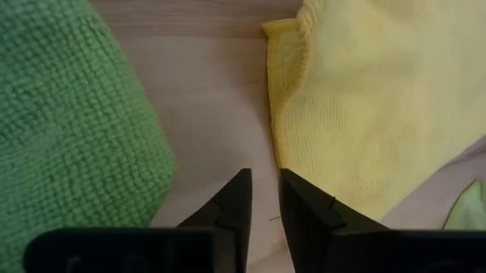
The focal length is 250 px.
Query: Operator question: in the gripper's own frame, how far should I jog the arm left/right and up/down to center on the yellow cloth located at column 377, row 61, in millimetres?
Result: To line the gripper up with the yellow cloth located at column 377, row 61 in its own frame, it should move 68 mm right and 50 mm up.
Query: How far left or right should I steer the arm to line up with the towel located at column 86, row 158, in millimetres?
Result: 61 mm left to line up with the towel located at column 86, row 158.
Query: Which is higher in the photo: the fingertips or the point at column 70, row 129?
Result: In the photo, the point at column 70, row 129 appears higher than the fingertips.
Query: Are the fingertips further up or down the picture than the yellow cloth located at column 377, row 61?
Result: In the picture, the fingertips appear further down.
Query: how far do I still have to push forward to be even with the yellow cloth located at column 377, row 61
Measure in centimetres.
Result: About 5.6 cm, forward only.
